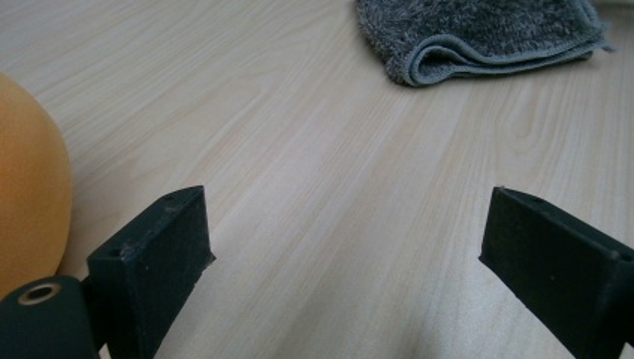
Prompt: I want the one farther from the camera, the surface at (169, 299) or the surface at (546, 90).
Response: the surface at (546, 90)

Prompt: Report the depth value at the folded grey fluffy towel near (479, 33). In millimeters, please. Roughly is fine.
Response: about 208 mm

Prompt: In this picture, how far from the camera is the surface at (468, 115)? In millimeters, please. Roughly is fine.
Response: about 196 mm

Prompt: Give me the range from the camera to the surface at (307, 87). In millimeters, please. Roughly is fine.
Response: about 220 mm

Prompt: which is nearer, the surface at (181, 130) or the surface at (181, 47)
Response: the surface at (181, 130)

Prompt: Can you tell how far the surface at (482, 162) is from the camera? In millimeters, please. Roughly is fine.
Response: about 174 mm

